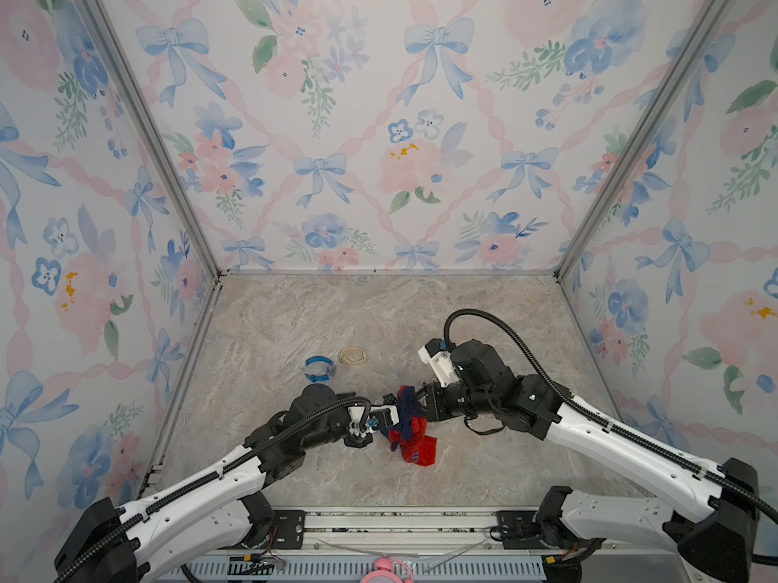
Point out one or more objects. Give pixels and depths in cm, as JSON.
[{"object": "aluminium base rail", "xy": [337, 532], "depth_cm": 76.7}, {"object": "pink round object", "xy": [392, 565], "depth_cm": 72.3}]
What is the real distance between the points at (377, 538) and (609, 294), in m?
0.899
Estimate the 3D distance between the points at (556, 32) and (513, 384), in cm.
73.9
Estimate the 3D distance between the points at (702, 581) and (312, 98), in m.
1.303
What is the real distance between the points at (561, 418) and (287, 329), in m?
0.786
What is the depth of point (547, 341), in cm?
106.8
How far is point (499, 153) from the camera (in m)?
0.955
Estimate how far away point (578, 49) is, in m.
0.777
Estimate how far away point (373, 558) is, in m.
0.730
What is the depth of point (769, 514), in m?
0.389
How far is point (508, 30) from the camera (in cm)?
76.5
